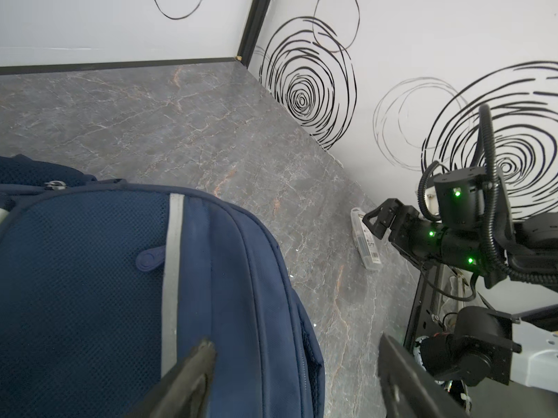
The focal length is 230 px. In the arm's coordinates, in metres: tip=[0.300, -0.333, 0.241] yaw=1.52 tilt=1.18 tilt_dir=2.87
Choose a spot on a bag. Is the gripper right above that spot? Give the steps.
Bag: at (89, 307)
Going straight down, the gripper lands at: (236, 371)
Error right in the image: about -0.094 m
Error up in the image: about 0.031 m
Image right, in the arm's axes = (cos(yaw), sin(yaw)) = (cos(1.52), sin(1.52)) = (0.051, 0.999)
Image up, in the arm's axes = (-sin(yaw), cos(yaw)) = (-0.999, 0.051)
Move = error right * image right + error up * image up = -0.094 * (0.051, 0.999) + 0.031 * (-0.999, 0.051) = (-0.036, -0.092) m
Goal = tip + move = (0.300, -0.333) + (-0.036, -0.092) = (0.264, -0.425) m
Distance to move = sqrt((-0.036)^2 + (-0.092)^2) = 0.099 m
Lined up (within 0.02 m)? 0.099 >= 0.02, so no
